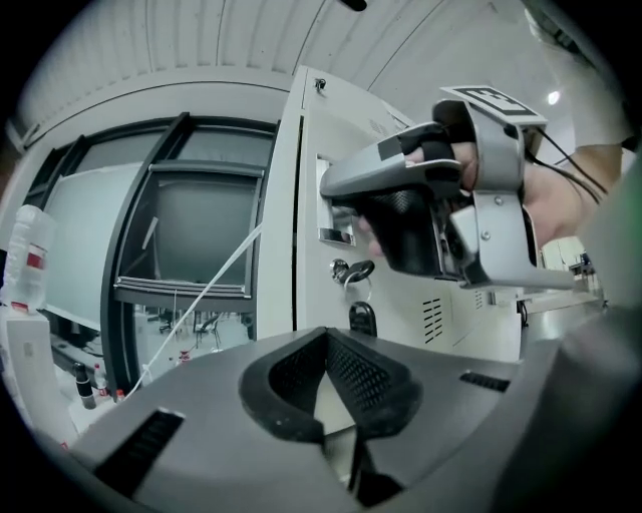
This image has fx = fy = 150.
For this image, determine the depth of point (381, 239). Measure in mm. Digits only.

117

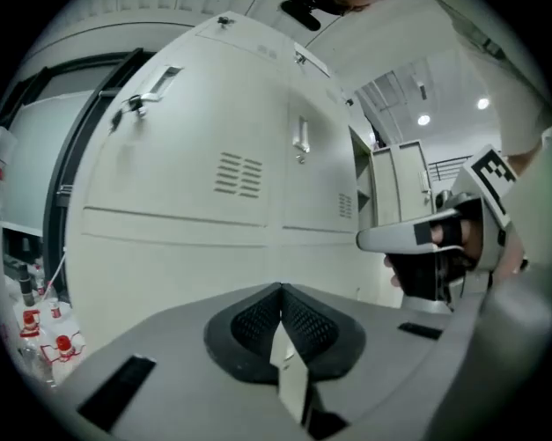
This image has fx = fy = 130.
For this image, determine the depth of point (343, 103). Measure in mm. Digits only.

455

